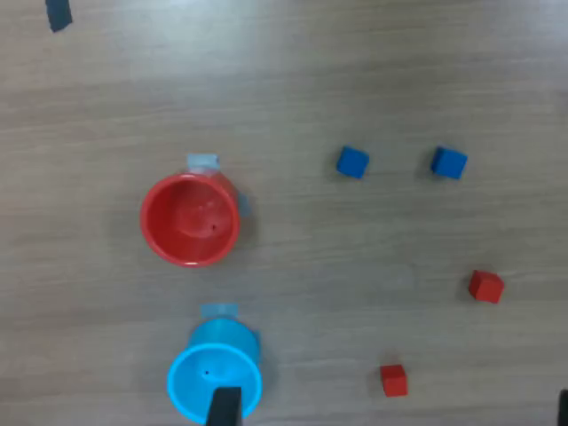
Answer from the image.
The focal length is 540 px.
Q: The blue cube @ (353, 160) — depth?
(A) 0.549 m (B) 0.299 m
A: (A) 0.549 m
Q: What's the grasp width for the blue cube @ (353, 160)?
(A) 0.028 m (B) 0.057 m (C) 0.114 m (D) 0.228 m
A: (A) 0.028 m
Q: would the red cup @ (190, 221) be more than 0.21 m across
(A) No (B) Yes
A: (A) No
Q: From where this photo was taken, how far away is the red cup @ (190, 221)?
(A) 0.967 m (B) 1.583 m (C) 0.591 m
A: (C) 0.591 m
